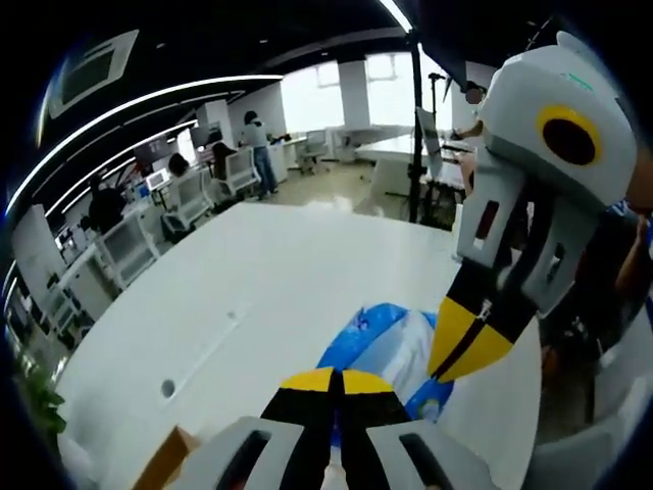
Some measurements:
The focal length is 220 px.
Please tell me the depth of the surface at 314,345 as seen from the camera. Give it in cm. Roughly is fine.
34 centimeters.
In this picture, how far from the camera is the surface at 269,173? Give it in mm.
2996 millimeters.
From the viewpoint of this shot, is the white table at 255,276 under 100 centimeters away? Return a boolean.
True
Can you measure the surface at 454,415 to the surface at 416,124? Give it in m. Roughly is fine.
0.84 meters.
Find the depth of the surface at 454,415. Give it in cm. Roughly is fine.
22 centimeters.
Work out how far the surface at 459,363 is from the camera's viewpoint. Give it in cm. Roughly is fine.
10 centimeters.
